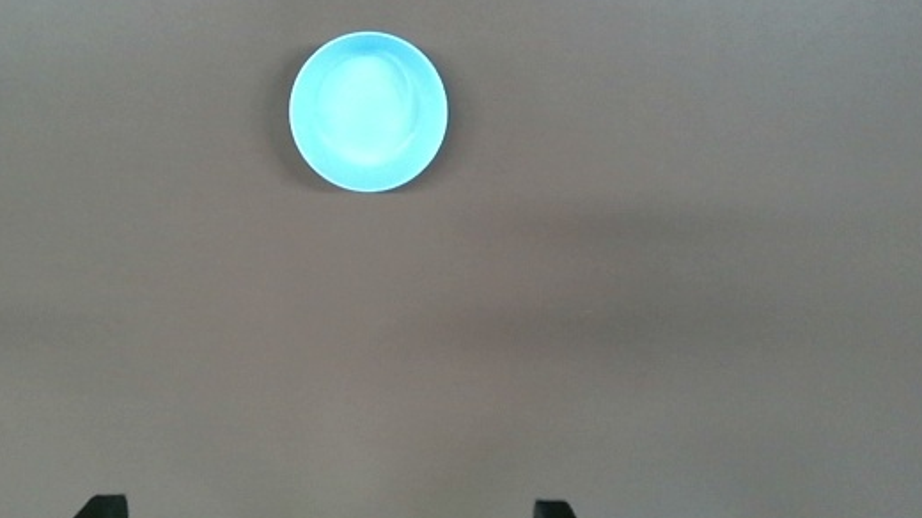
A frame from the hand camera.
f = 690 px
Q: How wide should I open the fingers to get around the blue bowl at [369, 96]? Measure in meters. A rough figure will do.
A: ~0.12 m
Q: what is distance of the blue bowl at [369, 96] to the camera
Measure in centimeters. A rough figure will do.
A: ~56 cm
